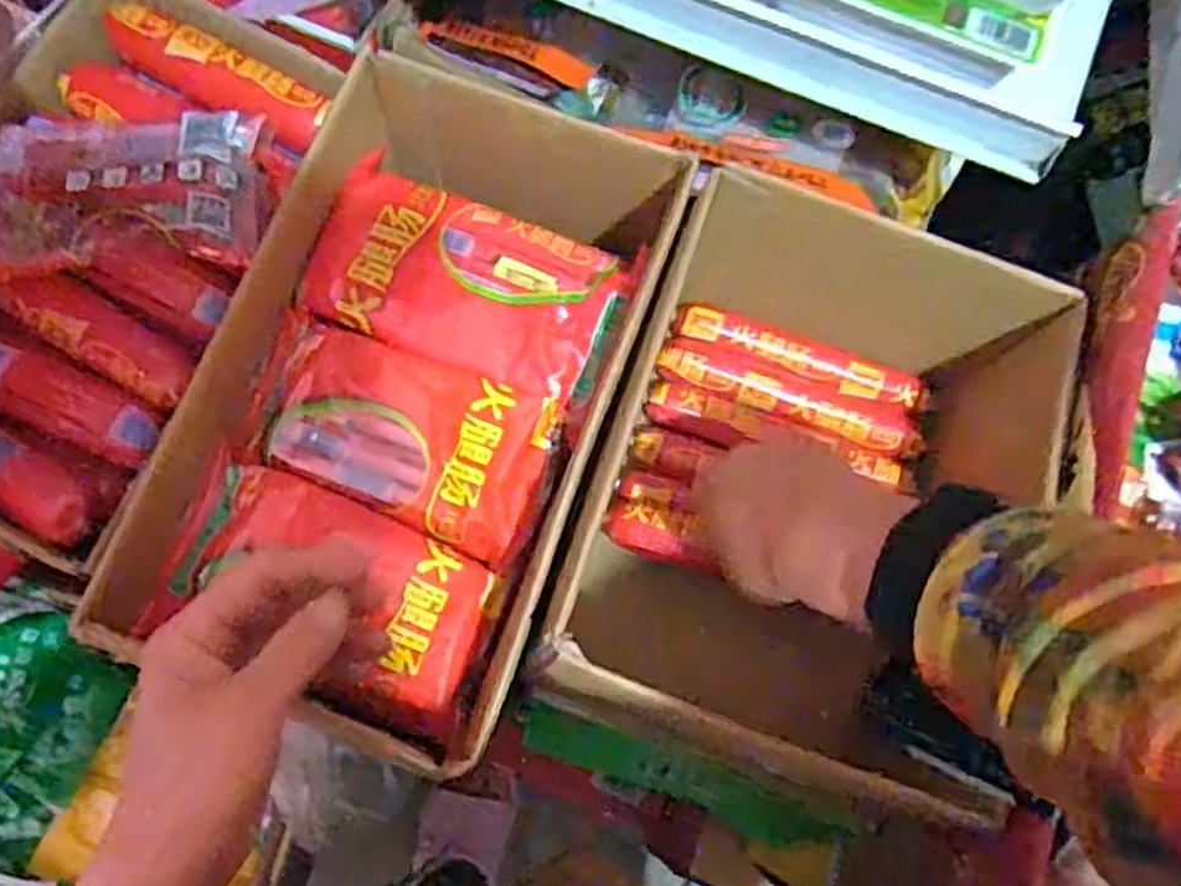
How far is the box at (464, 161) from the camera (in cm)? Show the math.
Edge pixels: (530, 104), (298, 715)
True span ≈ 37.1 cm
Apparent span = sqrt((530 - 298)^2 + (715 - 104)^2) = 654 px
Focal length ≈ 910 px
Distance = focal length * true span / apparent span = 910 * 37.1 / 654 = 51.6 cm
